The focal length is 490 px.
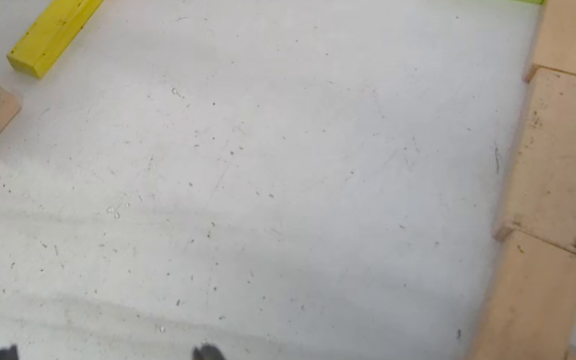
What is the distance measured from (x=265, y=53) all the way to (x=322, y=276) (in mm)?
134

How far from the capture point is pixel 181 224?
26.7cm

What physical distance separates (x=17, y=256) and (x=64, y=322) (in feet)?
0.151

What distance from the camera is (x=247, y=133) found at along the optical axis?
0.969ft

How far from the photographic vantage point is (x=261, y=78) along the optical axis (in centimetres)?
31.4

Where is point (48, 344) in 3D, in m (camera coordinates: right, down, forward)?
(-0.114, 0.077, 0.233)

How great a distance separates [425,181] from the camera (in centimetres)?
28.5

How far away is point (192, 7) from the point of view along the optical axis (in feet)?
1.124

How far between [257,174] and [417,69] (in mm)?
110

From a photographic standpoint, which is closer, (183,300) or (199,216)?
(183,300)

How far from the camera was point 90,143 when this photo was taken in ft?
0.942

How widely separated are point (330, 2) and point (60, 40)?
184mm

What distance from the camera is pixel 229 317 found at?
24.8 cm

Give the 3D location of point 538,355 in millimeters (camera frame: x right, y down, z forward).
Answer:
(83, 56, 237)

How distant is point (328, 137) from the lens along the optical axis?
296 millimetres

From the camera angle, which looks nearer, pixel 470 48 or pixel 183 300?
pixel 183 300

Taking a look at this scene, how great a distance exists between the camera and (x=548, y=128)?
28.5 cm

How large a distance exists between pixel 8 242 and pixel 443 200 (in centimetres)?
22.3

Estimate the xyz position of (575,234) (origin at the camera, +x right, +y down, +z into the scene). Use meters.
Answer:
(0.107, 0.016, 0.260)

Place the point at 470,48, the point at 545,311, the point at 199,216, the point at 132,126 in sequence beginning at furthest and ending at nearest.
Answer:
the point at 470,48 → the point at 132,126 → the point at 199,216 → the point at 545,311

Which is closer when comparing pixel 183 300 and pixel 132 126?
pixel 183 300

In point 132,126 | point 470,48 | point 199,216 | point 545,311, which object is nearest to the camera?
point 545,311

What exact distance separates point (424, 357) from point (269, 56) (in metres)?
0.168
